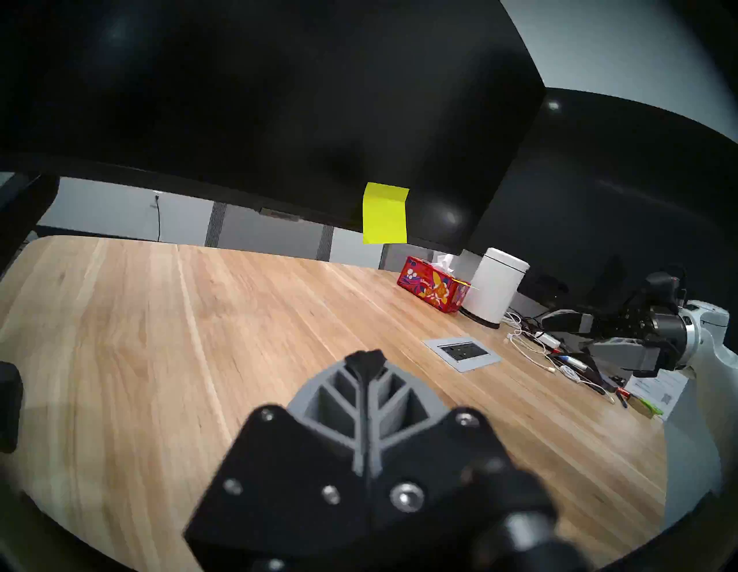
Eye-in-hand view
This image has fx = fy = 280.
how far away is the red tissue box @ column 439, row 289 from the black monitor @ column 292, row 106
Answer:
82.9 centimeters
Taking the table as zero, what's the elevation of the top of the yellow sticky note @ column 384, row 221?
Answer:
27.7 centimeters
